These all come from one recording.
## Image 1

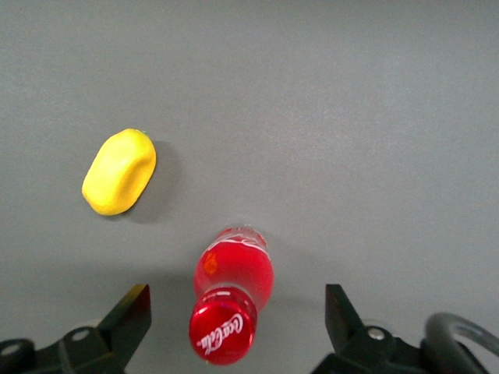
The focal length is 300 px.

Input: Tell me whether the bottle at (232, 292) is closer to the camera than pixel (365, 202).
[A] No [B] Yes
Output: B
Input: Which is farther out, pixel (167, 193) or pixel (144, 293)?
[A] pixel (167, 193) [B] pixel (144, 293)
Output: A
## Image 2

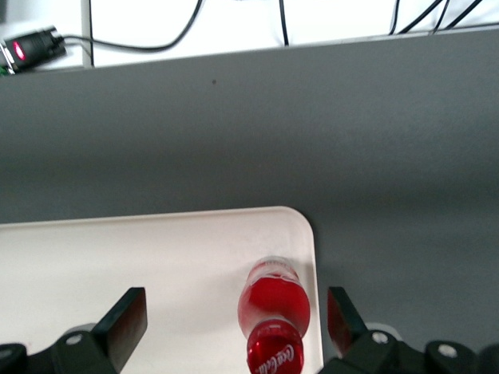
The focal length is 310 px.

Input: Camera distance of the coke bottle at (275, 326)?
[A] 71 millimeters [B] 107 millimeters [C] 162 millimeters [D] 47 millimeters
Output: C
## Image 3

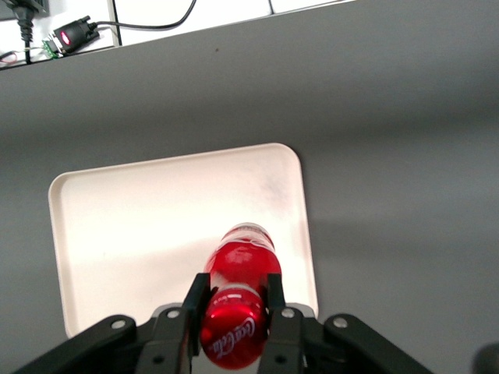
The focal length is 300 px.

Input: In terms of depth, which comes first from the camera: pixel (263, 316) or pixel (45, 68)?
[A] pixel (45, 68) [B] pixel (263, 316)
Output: B
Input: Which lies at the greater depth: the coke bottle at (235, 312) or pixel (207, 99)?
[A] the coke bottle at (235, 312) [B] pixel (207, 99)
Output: B
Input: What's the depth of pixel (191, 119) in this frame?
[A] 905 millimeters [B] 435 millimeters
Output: B
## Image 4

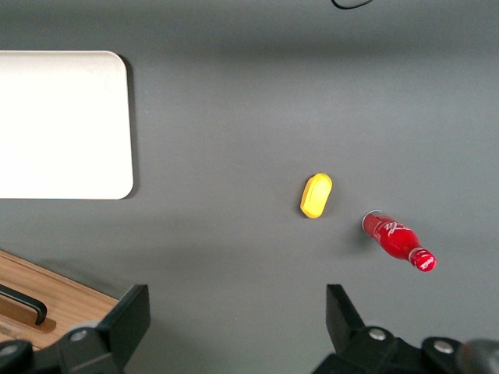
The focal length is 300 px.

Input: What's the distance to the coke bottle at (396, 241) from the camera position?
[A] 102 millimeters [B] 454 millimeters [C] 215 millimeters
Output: B
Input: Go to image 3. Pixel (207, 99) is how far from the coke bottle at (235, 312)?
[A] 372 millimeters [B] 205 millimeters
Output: A
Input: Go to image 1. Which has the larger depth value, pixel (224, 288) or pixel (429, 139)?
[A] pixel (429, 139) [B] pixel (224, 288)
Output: A
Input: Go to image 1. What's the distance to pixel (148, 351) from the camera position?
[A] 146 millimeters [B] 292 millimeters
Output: B
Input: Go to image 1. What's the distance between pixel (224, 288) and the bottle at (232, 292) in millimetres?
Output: 3 millimeters.
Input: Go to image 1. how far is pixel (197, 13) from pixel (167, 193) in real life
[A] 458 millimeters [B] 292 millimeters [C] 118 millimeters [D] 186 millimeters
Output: D
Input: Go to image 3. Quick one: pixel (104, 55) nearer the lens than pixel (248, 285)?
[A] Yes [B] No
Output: B
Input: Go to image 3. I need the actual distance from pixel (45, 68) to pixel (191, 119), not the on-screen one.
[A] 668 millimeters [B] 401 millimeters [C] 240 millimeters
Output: C
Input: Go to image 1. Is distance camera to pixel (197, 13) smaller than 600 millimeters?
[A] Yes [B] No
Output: A
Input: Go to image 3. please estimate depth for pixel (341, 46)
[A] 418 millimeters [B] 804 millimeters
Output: A
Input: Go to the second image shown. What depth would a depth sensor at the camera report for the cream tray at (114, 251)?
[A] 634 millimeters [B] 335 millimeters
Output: B
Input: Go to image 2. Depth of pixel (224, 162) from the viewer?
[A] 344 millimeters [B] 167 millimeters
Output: A
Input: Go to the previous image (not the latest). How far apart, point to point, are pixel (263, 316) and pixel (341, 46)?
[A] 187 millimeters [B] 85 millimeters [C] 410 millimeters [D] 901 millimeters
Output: C
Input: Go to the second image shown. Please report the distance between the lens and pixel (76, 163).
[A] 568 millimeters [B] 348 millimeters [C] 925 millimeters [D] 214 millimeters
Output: B
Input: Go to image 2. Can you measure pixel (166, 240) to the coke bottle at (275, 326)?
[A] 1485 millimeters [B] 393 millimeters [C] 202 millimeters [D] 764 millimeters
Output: C
